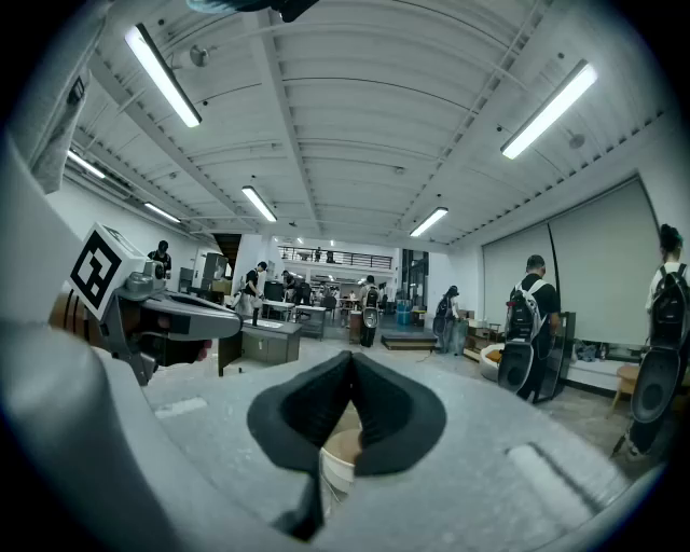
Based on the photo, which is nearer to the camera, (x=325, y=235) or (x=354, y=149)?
(x=354, y=149)

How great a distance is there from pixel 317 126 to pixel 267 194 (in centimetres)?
197.0

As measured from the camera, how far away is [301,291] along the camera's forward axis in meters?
5.123

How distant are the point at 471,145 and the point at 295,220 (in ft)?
13.152

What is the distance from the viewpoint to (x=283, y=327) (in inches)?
67.02

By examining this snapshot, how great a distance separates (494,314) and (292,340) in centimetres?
425.7

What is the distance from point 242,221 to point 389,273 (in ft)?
17.835

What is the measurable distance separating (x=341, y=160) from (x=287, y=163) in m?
0.841

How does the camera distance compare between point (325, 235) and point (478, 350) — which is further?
point (325, 235)

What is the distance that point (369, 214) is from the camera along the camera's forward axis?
3.582 m

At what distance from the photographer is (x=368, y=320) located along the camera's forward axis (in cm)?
368.7

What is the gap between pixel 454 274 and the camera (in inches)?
174.20

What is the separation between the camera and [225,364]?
148.6 cm

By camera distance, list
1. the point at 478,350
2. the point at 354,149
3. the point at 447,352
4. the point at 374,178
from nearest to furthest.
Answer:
the point at 354,149 → the point at 374,178 → the point at 478,350 → the point at 447,352

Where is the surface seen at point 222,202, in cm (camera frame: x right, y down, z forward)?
(-278.2, -149.8, 291.5)

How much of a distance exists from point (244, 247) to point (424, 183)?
519.5cm

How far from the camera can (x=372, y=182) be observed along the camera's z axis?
2503 mm

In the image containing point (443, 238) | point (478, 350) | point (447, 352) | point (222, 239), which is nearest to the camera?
point (478, 350)

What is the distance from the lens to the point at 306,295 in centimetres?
517.7

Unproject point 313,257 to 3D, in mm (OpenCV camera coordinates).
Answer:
(-1385, -496, 6365)

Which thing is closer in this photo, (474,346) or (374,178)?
(374,178)

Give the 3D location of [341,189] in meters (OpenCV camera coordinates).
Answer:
(-0.120, -1.459, 2.757)

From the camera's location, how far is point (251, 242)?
186.34 inches
